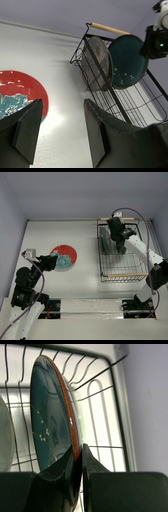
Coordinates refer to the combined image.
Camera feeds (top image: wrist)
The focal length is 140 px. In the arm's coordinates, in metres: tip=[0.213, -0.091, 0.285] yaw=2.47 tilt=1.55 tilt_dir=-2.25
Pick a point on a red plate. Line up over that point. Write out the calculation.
Red plate: at (7, 96)
Where the gripper would land: (19, 153)
Gap right in the image ≈ -0.067 m
Gap up in the image ≈ 0.147 m
Image right, in the arm's axes = (cos(yaw), sin(yaw)) = (cos(2.47), sin(2.47)) = (-0.783, 0.622)
Image up, in the arm's axes = (-sin(yaw), cos(yaw)) = (-0.622, -0.783)
Move = gap right × image right + gap up × image up = -0.067 × (-0.783, 0.622) + 0.147 × (-0.622, -0.783) = (-0.039, -0.157) m
Goal = tip + move = (0.213, -0.091) + (-0.039, -0.157) = (0.174, -0.248) m
Distance to move = √((-0.039)² + (-0.157)²) = 0.162 m
Lined up already (within 0.02 m)? 0.162 ≥ 0.02, so no
